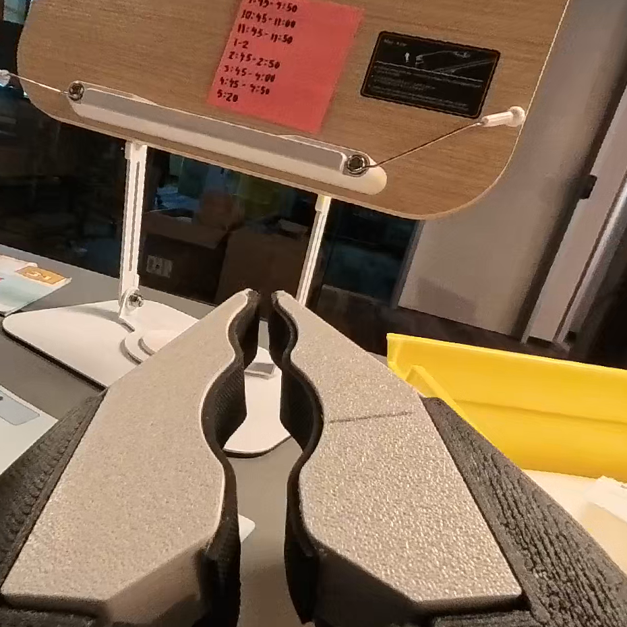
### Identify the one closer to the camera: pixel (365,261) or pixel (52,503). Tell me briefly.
Pixel (52,503), by the look of it.

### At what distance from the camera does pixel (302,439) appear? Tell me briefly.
Estimated at 0.11 m.

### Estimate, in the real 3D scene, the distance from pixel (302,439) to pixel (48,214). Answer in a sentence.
My estimate is 4.27 m.

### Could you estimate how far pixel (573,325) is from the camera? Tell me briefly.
Estimated at 4.44 m.

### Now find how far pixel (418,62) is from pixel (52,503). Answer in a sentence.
They're about 0.32 m apart.

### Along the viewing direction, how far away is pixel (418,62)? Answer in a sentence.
It's 0.33 m away.

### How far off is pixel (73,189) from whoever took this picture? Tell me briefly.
Roughly 4.02 m from the viewpoint.

